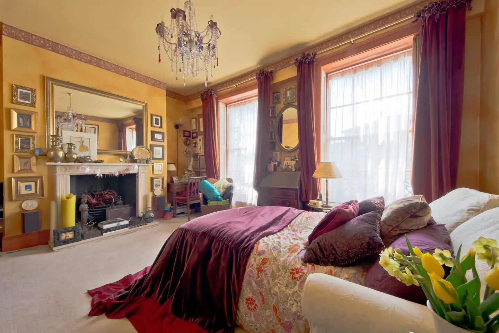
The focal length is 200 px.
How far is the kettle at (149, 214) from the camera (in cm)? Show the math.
Edge pixels: (148, 206), (148, 223)
Real size: about 31.8 cm
Apparent size = 223 - 206 = 17 px
Depth = focal length * real size / apparent size = 200 * 31.8 / 17 = 374.1 cm
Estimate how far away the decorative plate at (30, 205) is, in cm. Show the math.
Edge pixels: (21, 205), (38, 205)
Real size: about 24.8 cm
Apparent size = 38 - 21 = 17 px
Depth = focal length * real size / apparent size = 200 * 24.8 / 17 = 291.8 cm
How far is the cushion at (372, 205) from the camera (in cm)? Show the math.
Edge pixels: (358, 208), (384, 203)
Real size: about 18.8 cm
Apparent size = sqrt((384 - 358)^2 + (208 - 203)^2) = 26 px
Depth = focal length * real size / apparent size = 200 * 18.8 / 26 = 144.6 cm
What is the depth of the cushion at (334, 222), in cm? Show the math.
Edge pixels: (308, 236), (358, 206)
Real size: about 36.1 cm
Apparent size = sqrt((358 - 308)^2 + (236 - 206)^2) = 58 px
Depth = focal length * real size / apparent size = 200 * 36.1 / 58 = 124.5 cm
